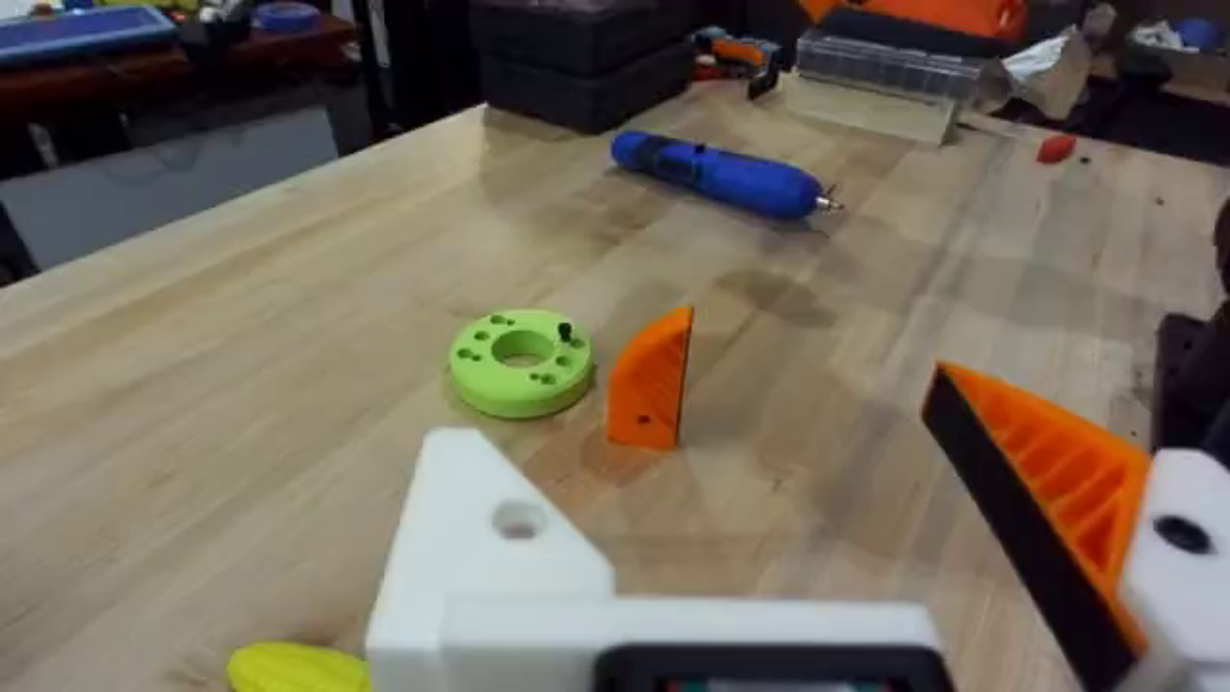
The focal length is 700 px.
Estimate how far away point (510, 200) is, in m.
0.64
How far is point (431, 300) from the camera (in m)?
0.51
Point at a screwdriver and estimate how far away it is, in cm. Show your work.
Pixel: (721, 173)
Endpoints: (610, 151), (833, 203)
Size in pixels = sqrt((833 - 610)^2 + (203 - 151)^2) = 229 px
True size ≈ 21.6 cm
Distance from the camera = focal length * true size / size in pixels = 700 * 21.6 / 229 = 66.0 cm
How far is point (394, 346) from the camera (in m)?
0.46
